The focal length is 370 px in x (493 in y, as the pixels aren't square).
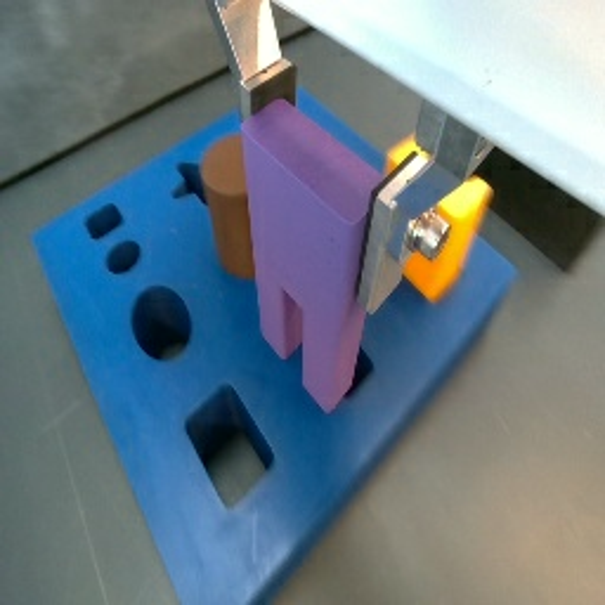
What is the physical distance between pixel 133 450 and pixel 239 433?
0.071m

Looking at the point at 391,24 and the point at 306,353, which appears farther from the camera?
the point at 306,353

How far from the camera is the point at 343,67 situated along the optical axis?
1.440 feet

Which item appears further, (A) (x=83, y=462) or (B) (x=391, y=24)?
(A) (x=83, y=462)

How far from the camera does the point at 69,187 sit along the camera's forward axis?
1.143 feet

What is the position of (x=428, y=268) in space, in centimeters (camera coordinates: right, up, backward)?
(7.5, 1.5, -20.8)

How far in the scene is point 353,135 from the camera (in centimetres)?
29.4

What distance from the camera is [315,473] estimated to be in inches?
6.89

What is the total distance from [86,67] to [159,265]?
24.3 centimetres

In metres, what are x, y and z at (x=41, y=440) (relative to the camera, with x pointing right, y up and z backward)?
(-0.164, -0.066, -0.236)

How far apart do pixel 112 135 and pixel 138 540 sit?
1.014ft

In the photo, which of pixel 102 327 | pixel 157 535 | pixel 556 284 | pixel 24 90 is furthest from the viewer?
pixel 24 90

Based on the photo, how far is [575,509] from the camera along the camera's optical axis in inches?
8.34

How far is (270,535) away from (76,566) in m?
0.121

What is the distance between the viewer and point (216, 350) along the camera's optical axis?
20.6 centimetres

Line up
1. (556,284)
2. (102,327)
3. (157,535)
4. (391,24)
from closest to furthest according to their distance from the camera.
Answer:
1. (391,24)
2. (157,535)
3. (102,327)
4. (556,284)

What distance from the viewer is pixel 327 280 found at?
0.134 m

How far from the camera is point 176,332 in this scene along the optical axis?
0.855 feet

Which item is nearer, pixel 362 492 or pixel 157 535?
pixel 157 535

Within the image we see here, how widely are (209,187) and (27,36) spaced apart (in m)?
0.295

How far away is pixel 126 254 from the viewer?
252mm

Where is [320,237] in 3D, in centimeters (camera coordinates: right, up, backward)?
(0.8, 1.7, -12.5)

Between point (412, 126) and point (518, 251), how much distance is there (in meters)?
0.146
